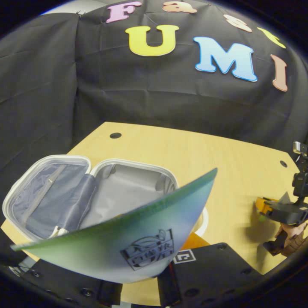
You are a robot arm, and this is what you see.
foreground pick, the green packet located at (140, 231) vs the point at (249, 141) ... green packet located at (140, 231)
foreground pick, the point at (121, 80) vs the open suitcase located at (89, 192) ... open suitcase located at (89, 192)
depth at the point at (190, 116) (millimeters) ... 848
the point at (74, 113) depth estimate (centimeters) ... 108
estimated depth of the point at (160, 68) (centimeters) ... 73
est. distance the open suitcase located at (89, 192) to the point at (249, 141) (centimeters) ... 102
